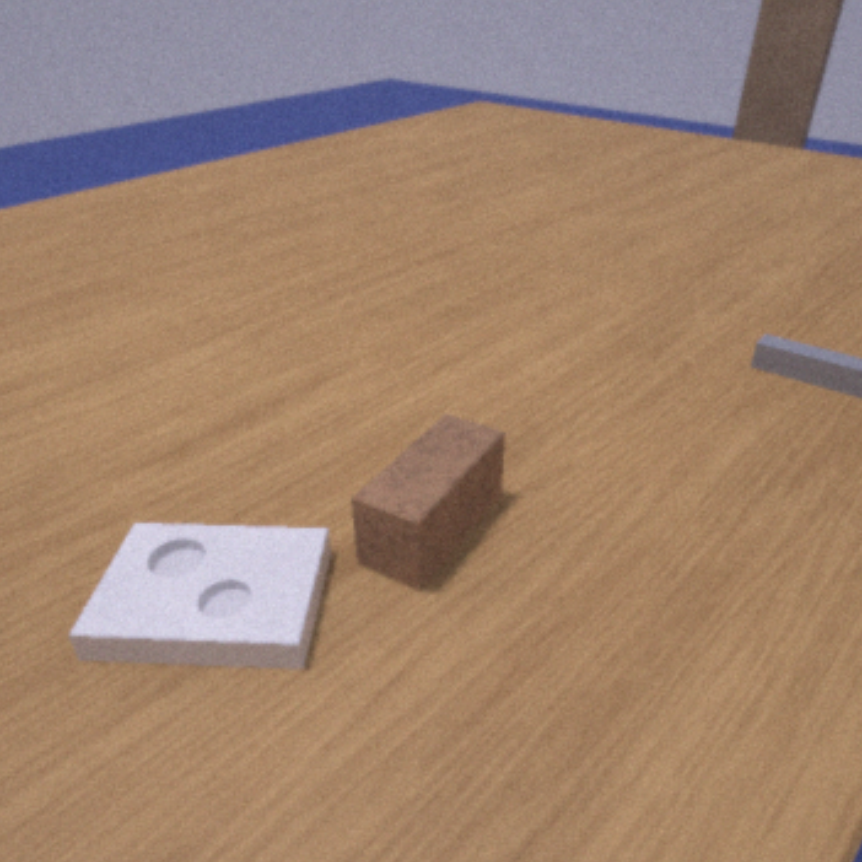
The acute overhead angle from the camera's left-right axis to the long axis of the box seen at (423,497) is 59 degrees.
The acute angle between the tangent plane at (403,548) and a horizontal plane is 90 degrees.
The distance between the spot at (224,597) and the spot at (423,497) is 7.1cm.
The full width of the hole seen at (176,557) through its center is 1.9cm.
